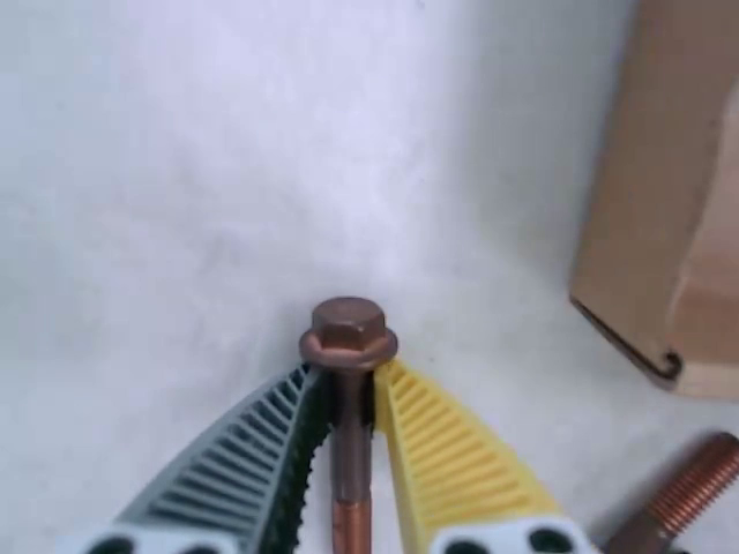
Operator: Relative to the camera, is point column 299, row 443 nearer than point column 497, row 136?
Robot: yes
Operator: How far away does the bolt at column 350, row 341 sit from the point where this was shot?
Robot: about 11.1 centimeters
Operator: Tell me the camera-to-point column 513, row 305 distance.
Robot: about 12.6 centimeters
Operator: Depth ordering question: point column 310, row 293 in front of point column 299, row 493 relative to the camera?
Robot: no
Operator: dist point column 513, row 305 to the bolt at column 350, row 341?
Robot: about 4.2 centimeters
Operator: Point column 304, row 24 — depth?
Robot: about 11.5 centimeters
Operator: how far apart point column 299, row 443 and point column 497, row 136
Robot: about 7.9 centimeters
